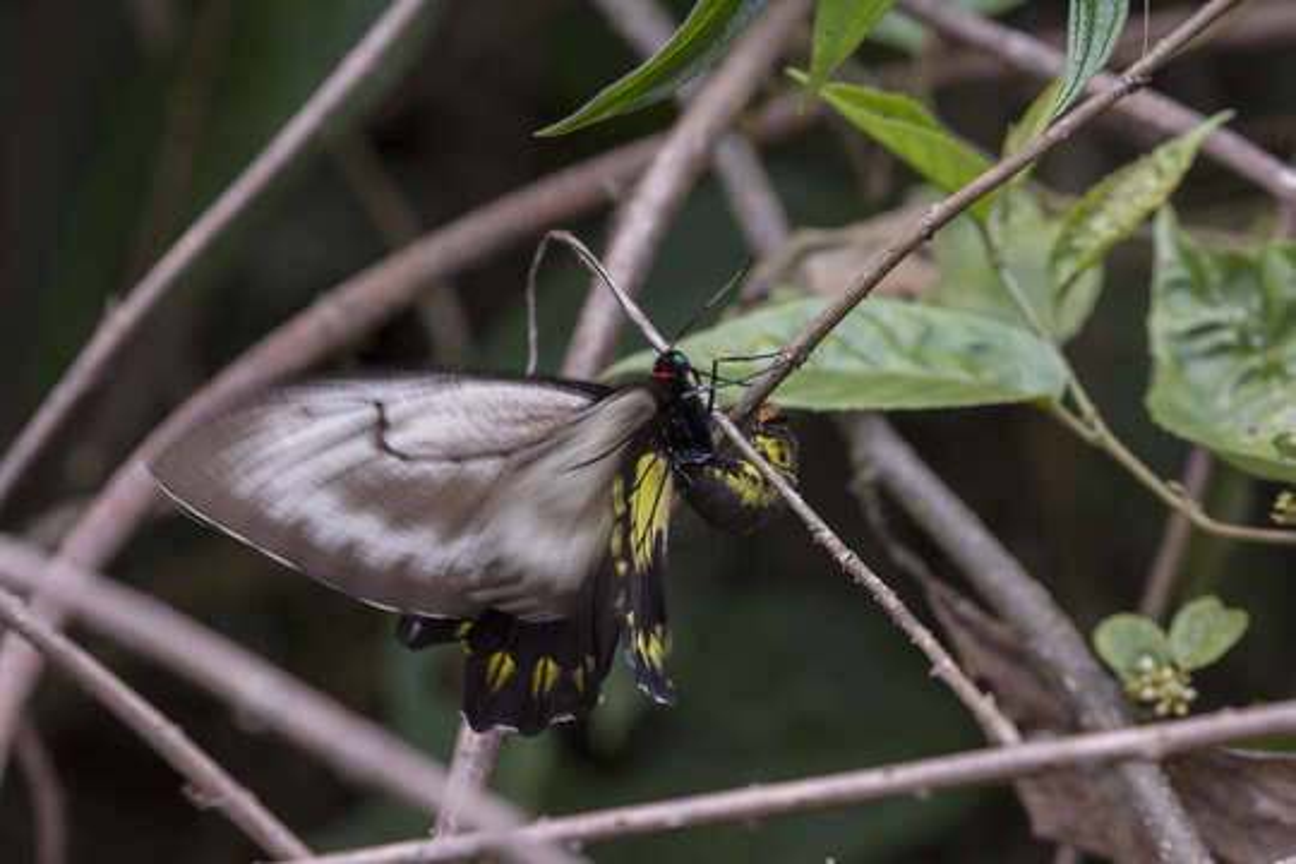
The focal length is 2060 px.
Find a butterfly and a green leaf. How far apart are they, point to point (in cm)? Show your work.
Butterfly: pixel (488, 514), depth ≈ 31.2 cm
Green leaf: pixel (884, 356), depth ≈ 33.3 cm
Gap in the image plane ≈ 6.7 cm
Depth gap = 33.3 - 31.2 = 2.1 cm
Distance = √(gap in the image plane² + depth gap²) = √(6.7² + 2.1²) = 7.0 cm
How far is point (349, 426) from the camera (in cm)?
30.2
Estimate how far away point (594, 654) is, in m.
0.322
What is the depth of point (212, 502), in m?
0.295
